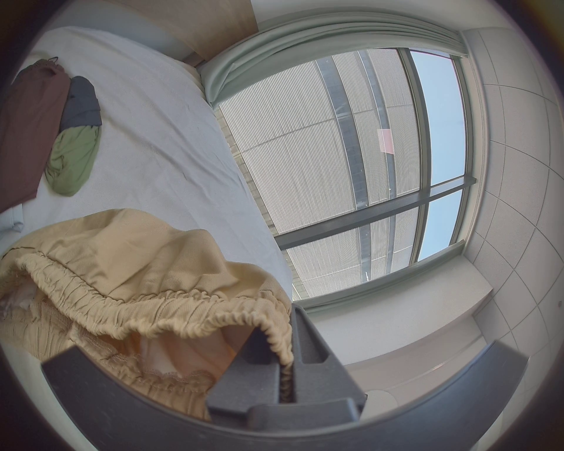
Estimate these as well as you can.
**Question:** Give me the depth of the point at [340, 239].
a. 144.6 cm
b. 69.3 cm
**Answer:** a

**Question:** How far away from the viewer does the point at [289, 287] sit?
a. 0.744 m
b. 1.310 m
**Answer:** b

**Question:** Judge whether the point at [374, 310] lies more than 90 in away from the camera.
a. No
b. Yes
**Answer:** a

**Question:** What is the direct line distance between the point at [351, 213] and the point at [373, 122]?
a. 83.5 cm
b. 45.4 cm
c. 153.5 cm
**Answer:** a

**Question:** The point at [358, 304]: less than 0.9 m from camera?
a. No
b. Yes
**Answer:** a

